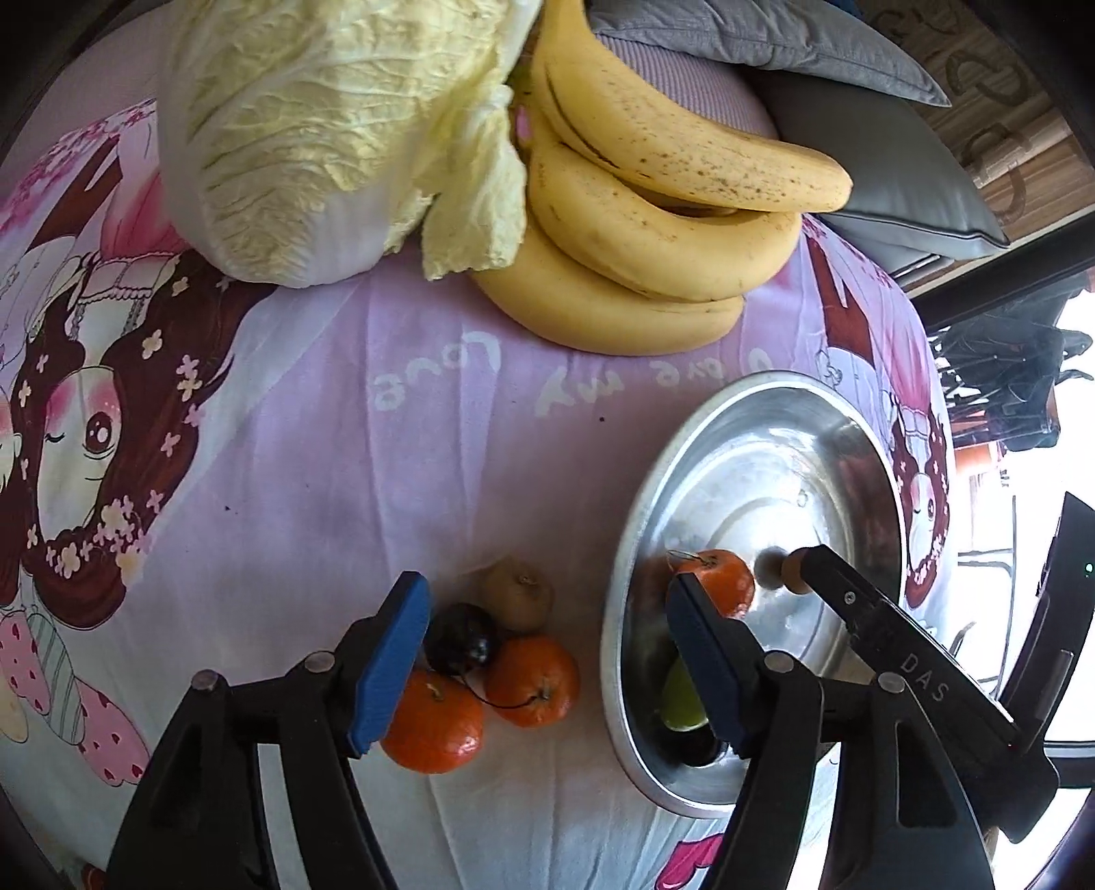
**Question:** Is the width of the brown kiwi-like fruit at 517,591 greater than 0.05 meters? Answer yes or no.
**Answer:** no

**Question:** To get to the brown kiwi-like fruit at 517,591, must the pink cartoon cloth at 307,439 move right or left in the picture?
**Answer:** right

**Question:** relative to the brown kiwi-like fruit at 517,591, is the pink cartoon cloth at 307,439 down or up in the photo
**Answer:** up

**Question:** Looking through the camera, how would the brown kiwi-like fruit at 517,591 have to move, left/right, up/down and forward/back, to end up at the dark cherry at 459,637? Report lengths in m. Roughly is fine.
**Answer:** left: 0.02, then down: 0.02, then back: 0.01

